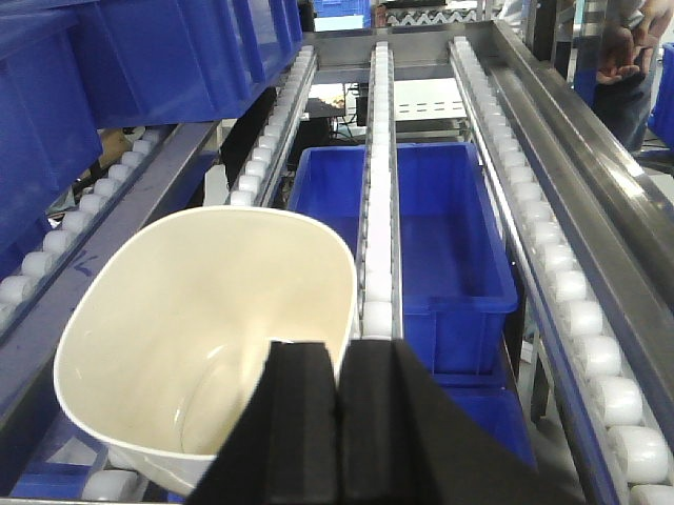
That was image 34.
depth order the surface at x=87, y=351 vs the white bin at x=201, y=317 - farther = the white bin at x=201, y=317
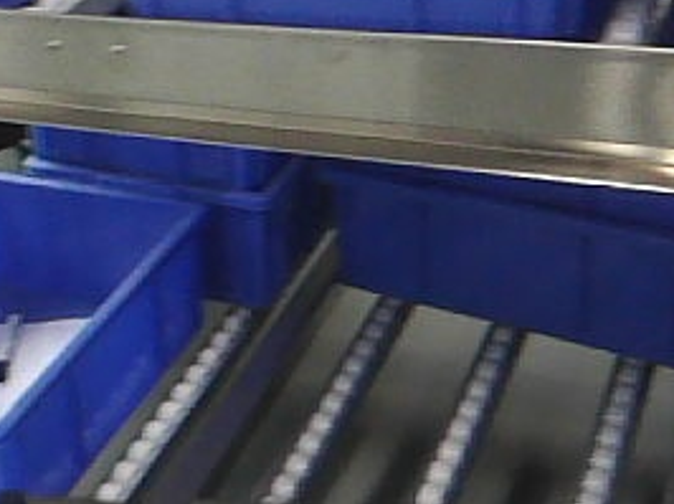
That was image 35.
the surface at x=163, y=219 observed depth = 1.491 metres
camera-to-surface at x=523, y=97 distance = 0.875 metres
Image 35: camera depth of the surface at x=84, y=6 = 1.031 metres
